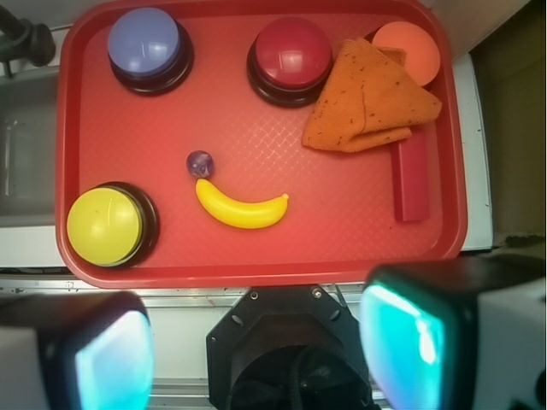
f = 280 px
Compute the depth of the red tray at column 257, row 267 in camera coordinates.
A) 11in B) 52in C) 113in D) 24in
A)
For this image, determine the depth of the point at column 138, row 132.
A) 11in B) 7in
A)
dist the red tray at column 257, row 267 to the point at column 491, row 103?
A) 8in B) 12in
B)
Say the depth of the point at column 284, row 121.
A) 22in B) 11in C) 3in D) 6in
B)
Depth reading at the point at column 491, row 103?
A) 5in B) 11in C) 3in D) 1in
B)
